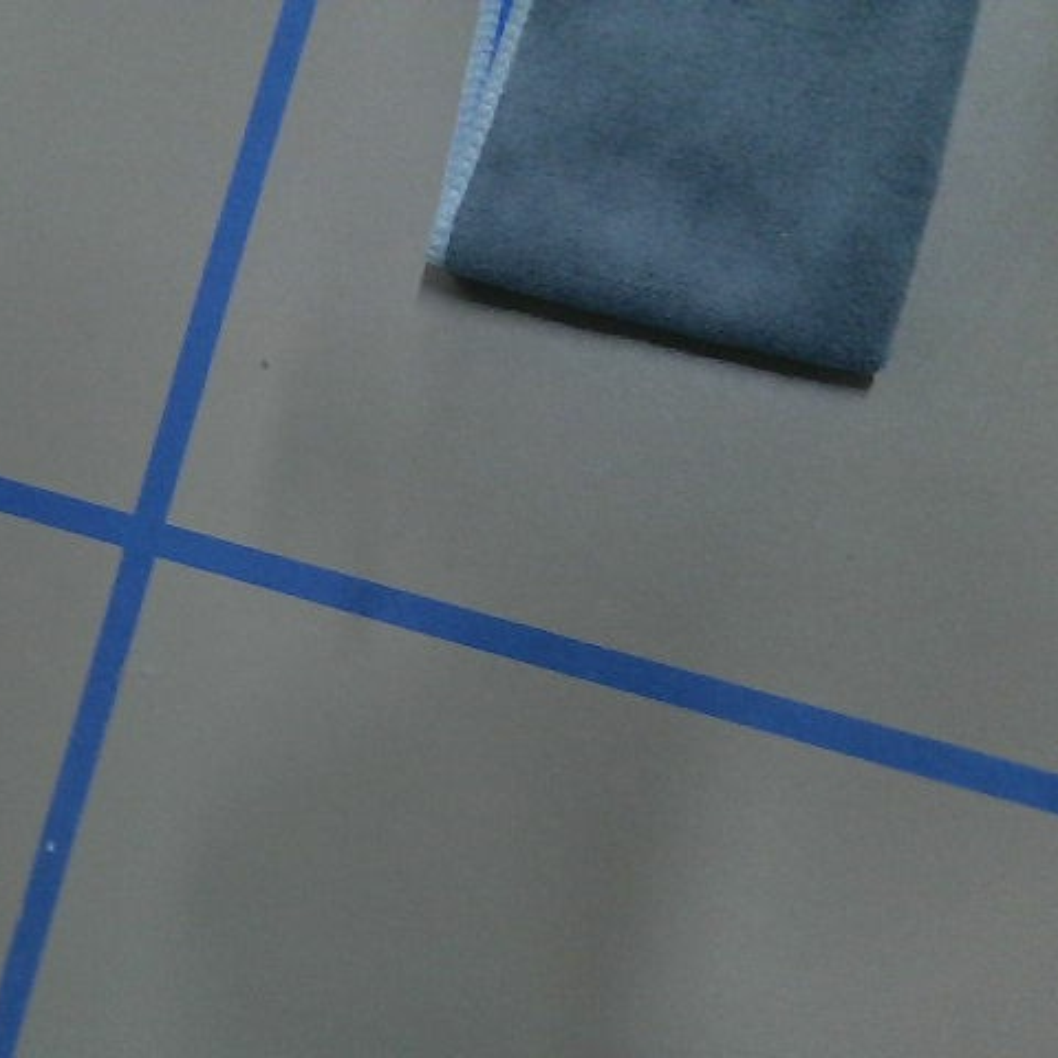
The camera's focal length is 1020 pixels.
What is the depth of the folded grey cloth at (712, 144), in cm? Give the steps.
Real size ≈ 12.8 cm
Edges: (463, 86), (933, 196)
Size in pixels = √((933 - 463)² + (196 - 86)²) = 483 px
Distance from the camera = focal length · real size / size in pixels = 1020 · 12.8 / 483 = 27.0 cm
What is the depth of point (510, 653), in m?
0.277
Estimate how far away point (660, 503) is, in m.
0.275
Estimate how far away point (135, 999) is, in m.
0.284
